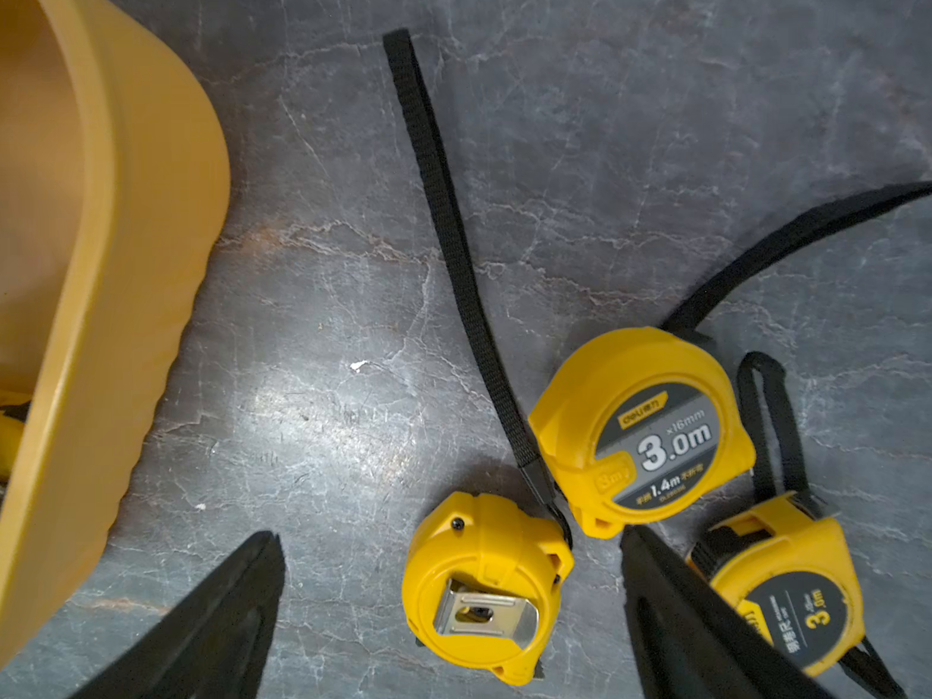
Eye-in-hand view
Quick one: gripper-relative move to the clip-up tape measure at [485, 601], all three components?
1.2 centimeters right, 5.3 centimeters down and 2.4 centimeters forward.
